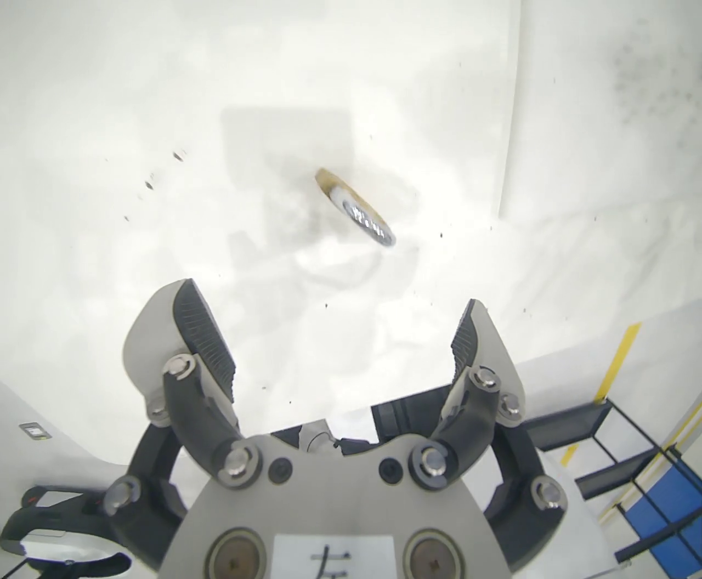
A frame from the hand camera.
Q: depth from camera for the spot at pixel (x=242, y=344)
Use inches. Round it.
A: about 8 inches
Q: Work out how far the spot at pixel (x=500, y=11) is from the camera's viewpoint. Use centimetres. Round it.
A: about 12 centimetres
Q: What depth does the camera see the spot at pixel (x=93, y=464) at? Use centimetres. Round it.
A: about 122 centimetres
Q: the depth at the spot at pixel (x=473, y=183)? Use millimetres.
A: about 167 millimetres
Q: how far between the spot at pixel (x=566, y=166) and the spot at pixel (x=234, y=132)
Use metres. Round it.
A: about 0.21 metres
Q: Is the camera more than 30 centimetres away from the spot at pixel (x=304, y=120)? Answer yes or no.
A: no
